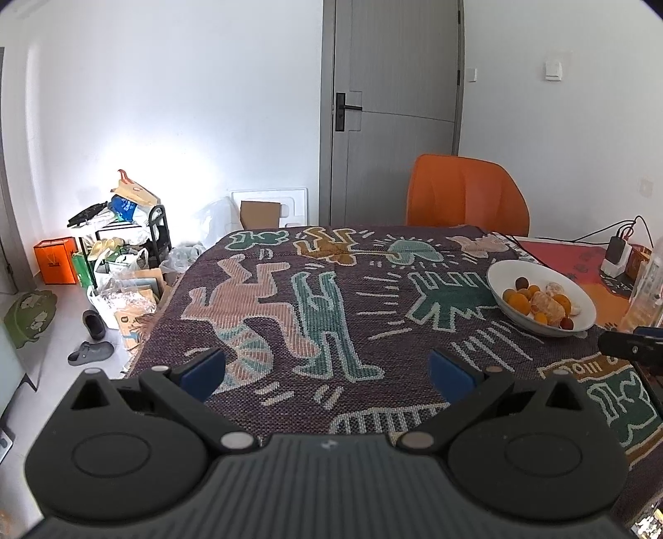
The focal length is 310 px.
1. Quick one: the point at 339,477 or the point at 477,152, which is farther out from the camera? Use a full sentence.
Looking at the point at 477,152 and the point at 339,477, the one further back is the point at 477,152.
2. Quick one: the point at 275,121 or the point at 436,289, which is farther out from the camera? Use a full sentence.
Looking at the point at 436,289 and the point at 275,121, the one further back is the point at 275,121.
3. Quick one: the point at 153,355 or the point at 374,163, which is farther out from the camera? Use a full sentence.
Looking at the point at 374,163 and the point at 153,355, the one further back is the point at 374,163.
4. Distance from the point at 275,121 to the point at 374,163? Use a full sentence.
The point at 275,121 lies at a distance from the point at 374,163 of about 0.65 m.
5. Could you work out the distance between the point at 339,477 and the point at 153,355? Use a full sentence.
The direct distance between the point at 339,477 and the point at 153,355 works out to 0.35 m.
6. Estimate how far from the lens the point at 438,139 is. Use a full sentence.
The point at 438,139 is at a depth of 1.74 m.
